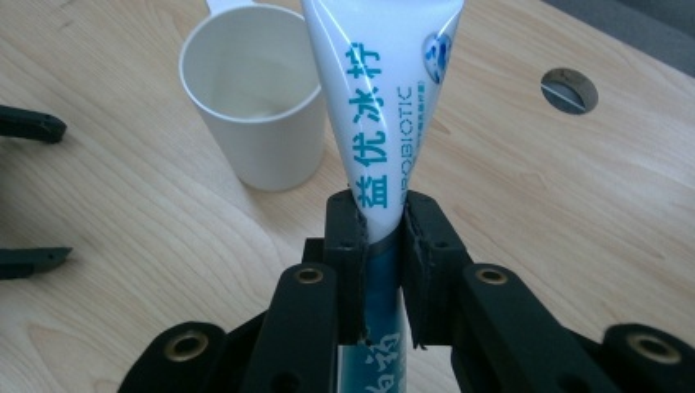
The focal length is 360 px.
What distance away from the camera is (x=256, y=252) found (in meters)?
0.239

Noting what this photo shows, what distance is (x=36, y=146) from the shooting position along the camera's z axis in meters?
0.260

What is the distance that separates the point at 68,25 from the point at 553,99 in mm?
424

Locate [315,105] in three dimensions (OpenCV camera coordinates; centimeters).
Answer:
(-1.6, -4.5, 17.8)

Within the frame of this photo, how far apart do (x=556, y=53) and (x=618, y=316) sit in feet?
0.749

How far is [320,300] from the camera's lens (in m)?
0.063

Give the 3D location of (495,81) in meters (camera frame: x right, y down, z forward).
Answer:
(0.128, -0.099, 0.306)

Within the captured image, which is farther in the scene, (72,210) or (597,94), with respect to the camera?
(597,94)

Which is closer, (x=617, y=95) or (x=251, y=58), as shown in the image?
(x=251, y=58)

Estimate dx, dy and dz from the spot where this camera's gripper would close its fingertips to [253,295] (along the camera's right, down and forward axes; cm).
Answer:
(-6.9, 5.7, 11.6)

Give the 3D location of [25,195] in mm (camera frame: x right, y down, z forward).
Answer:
(-224, 0, 246)

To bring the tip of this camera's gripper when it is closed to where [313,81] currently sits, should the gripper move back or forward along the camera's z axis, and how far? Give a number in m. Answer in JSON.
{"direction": "forward", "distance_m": 0.115}

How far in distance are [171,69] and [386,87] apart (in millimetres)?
274

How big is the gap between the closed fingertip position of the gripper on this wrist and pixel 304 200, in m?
0.148

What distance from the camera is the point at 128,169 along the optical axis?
0.843 feet

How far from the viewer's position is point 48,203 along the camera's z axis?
0.244 m

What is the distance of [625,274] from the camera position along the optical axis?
0.248 metres

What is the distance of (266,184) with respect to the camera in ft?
0.787

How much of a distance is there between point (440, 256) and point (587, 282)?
0.755 ft

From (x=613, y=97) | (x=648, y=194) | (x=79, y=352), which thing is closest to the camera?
(x=79, y=352)

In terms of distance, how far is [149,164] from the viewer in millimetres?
259

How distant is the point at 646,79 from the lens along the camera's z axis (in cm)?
31.6

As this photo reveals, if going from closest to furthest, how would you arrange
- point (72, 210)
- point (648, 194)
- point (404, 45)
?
1. point (404, 45)
2. point (72, 210)
3. point (648, 194)

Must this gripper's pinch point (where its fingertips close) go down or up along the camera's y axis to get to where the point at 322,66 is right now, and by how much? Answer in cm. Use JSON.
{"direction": "up", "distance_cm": 3.6}

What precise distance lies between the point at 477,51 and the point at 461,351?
30.7 centimetres

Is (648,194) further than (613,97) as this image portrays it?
No

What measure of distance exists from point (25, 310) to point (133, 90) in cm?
16.9
